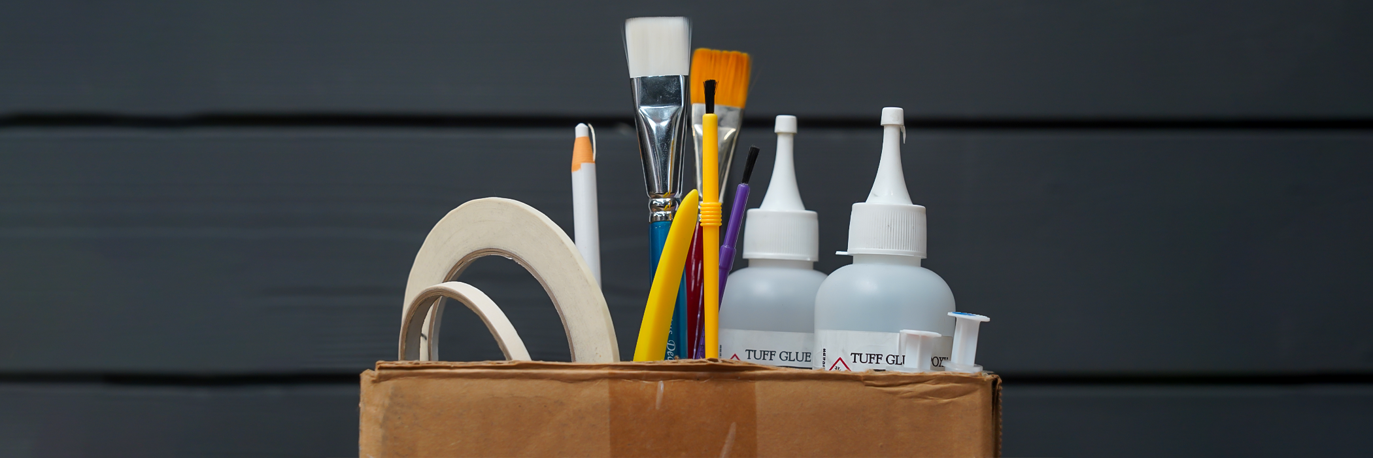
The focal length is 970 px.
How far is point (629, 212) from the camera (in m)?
0.521
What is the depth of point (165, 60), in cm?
51.4
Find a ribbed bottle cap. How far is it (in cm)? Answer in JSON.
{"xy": [888, 203], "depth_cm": 37.4}
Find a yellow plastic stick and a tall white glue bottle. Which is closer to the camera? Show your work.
Yellow plastic stick: at (711, 231), depth ≈ 32.8 cm
Tall white glue bottle: at (883, 275), depth ≈ 36.4 cm
Compare the depths: 32.8 < 36.4
Closer to the camera: yellow plastic stick
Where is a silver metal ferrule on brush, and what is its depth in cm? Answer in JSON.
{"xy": [662, 138], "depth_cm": 39.3}
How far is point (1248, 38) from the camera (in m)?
0.509
